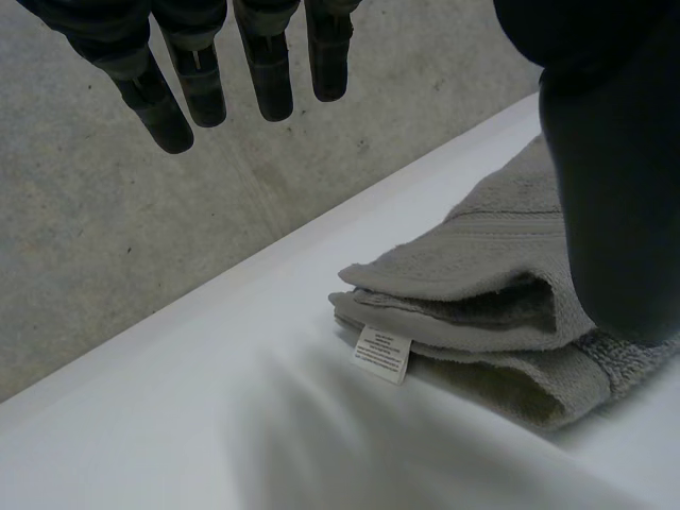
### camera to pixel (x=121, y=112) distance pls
~584 mm

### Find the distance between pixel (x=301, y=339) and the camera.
~341 mm

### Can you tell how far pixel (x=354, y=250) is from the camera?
~472 mm

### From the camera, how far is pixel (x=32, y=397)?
~517 mm

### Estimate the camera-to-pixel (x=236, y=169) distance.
~660 mm

